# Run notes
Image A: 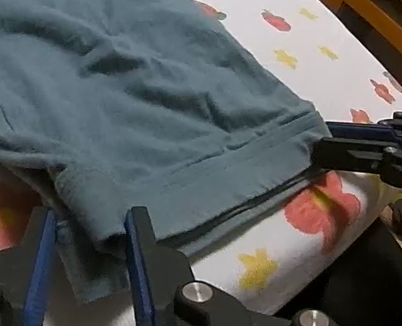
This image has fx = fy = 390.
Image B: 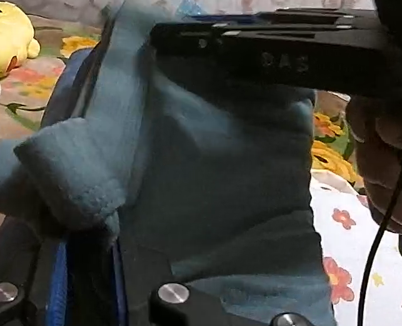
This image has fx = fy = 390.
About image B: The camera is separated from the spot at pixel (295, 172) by 19.6 cm.
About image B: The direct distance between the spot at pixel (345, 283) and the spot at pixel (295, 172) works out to 19.5 cm.
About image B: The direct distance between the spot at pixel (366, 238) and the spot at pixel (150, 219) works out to 31.8 cm.
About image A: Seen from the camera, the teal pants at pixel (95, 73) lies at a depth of 20.1 cm.
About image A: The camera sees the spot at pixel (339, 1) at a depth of 130.9 cm.
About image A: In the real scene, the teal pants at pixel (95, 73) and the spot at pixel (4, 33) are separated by 6.1 cm, point to point.
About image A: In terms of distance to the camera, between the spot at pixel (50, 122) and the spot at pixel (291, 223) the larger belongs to the spot at pixel (291, 223).
